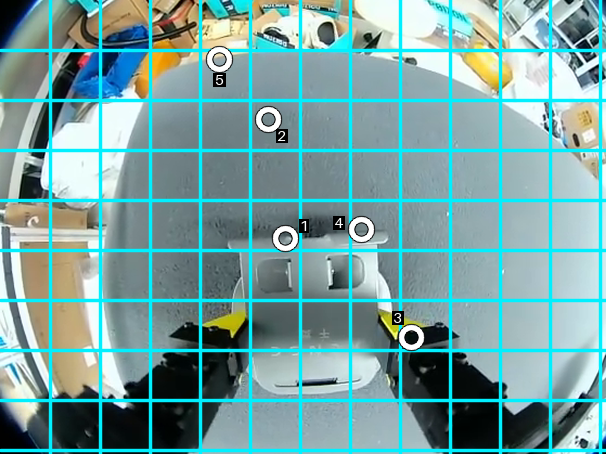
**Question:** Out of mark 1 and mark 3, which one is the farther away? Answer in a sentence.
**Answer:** Between mark 1 and mark 3, the more distant from the lens is mark 1.

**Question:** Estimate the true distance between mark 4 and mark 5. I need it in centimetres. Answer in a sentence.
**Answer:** Between mark 4 and mark 5, the distance is 14.3 cm.

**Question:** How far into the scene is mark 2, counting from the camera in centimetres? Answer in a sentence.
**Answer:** The camera's distance to mark 2 comes out to 11.3 cm.

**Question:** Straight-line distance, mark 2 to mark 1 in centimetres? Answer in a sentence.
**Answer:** Mark 1 lies at a distance from mark 2 of about 6.6 cm.

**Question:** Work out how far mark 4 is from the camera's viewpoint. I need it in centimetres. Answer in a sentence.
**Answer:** In this image, the depth of mark 4 is roughly 11.0 cm.

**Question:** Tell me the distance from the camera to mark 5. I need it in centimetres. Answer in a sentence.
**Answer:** The z-distance from the camera to mark 5 is 11.6 cm.

